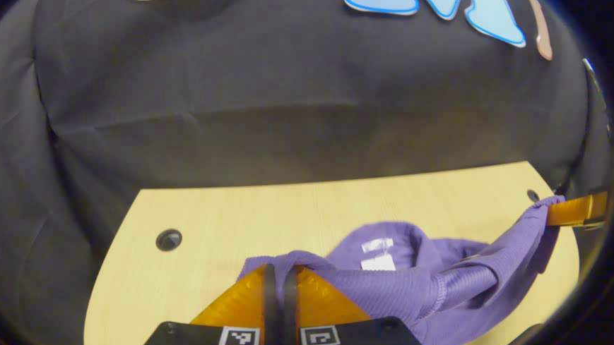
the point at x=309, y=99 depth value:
0.372 m.
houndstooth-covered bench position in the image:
Houndstooth-covered bench not found.
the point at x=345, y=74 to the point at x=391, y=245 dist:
0.326 m.
